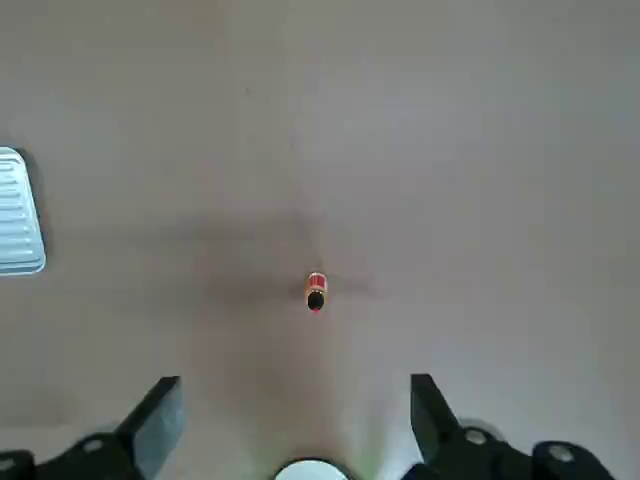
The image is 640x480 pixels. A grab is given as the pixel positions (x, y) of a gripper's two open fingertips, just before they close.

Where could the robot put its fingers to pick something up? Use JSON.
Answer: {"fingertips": [[298, 291], [332, 294]]}

